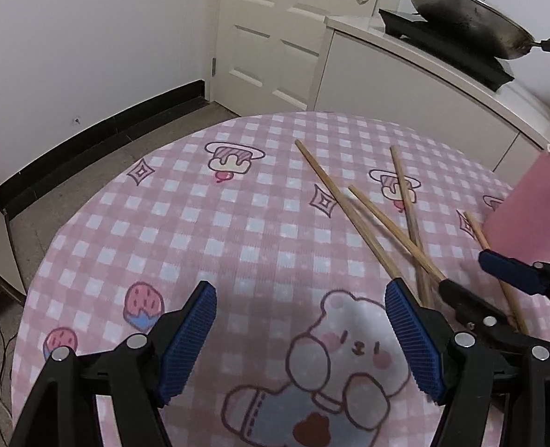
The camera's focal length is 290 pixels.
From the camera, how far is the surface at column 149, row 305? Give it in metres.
Depth: 0.15 m.
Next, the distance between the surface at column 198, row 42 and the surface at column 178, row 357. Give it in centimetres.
roughly 166 cm
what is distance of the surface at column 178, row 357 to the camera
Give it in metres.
0.08 m from the camera.
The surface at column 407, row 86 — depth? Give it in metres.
0.41 m.
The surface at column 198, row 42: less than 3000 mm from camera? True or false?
true
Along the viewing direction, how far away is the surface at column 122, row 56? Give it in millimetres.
Approximately 1058 mm.
